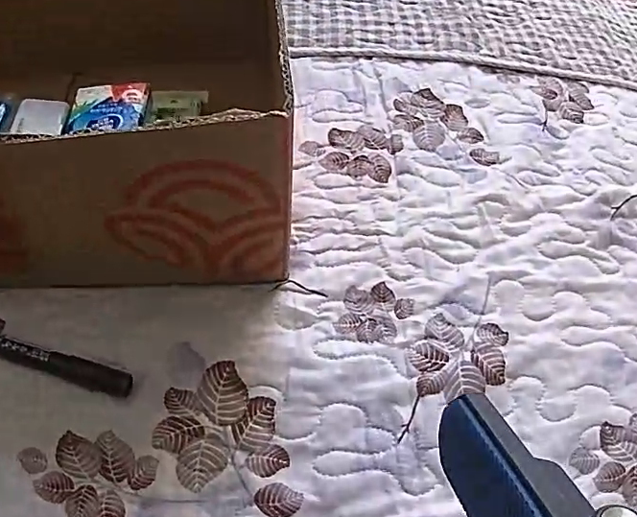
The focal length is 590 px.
1. Of pixel (320,26) and pixel (270,128), which is a longer way from the camera?
(A) pixel (270,128)
(B) pixel (320,26)
(B)
2. Let me know whether pixel (147,417) is farther from the camera than 10 cm.
(A) Yes
(B) No
(A)
3. Depth of pixel (523,407) from the viewer?
(A) 31 cm
(B) 16 cm
(C) 60 cm
(D) 116 cm
(A)
4. Estimate depth: pixel (592,78).
(A) 30 cm
(B) 77 cm
(C) 19 cm
(D) 48 cm
(D)
5. How far back from the lens is pixel (308,336)?
(A) 33 cm
(B) 48 cm
(A)
6. Depth reading at pixel (257,182)?
(A) 71 cm
(B) 44 cm
(C) 28 cm
(C)
7. Could you tell me how far apart pixel (592,78) and pixel (308,336) really are?
(A) 17 cm
(B) 37 cm
(C) 8 cm
(B)
8. Distance, pixel (147,417) to pixel (320,26)?
(A) 37 cm
(B) 55 cm
(A)
